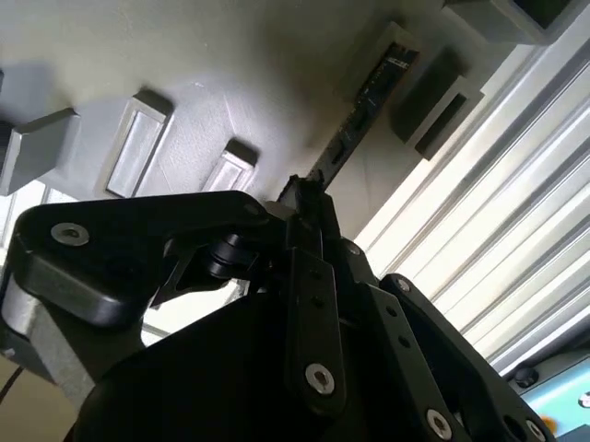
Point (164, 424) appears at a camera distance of 5.3 centimeters.
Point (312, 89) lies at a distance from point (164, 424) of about 15.2 centimeters.
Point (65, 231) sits 7.2 centimeters from the camera.
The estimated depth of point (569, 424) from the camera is 25.8 centimeters.
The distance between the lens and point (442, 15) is 15.7 centimeters.
